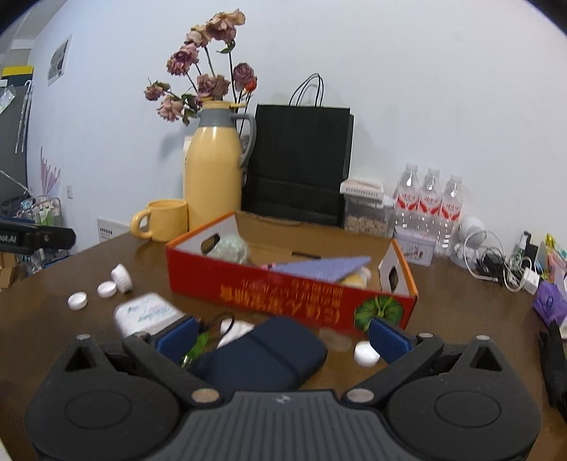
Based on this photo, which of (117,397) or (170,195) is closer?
(117,397)

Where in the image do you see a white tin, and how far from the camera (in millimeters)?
[145, 313], 240 millimeters

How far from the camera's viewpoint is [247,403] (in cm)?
5.2

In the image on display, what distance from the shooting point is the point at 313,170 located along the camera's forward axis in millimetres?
608

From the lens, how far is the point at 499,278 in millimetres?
507

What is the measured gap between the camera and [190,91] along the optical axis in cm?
75.5

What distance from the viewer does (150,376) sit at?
65mm

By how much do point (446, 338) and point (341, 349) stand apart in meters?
0.17

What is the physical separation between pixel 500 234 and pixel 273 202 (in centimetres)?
66.6

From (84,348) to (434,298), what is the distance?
49.1 cm

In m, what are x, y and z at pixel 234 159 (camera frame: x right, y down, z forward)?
(-0.111, -0.215, 0.555)

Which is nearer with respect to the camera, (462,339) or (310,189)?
(462,339)

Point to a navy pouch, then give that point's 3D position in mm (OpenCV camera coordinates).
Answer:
(264, 350), at (-18, 85, 225)

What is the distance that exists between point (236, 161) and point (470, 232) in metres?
0.60

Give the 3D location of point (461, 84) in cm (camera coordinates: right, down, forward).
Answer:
(47.9, -46.4, 47.7)

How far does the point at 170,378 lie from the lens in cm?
6.1

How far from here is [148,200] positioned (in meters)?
0.98

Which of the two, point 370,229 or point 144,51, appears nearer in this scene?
point 370,229

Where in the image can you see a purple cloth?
(319, 267)

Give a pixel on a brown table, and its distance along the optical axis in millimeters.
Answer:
(442, 283), 476 millimeters

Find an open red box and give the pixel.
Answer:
(283, 294)

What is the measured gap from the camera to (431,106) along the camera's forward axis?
21.16 inches
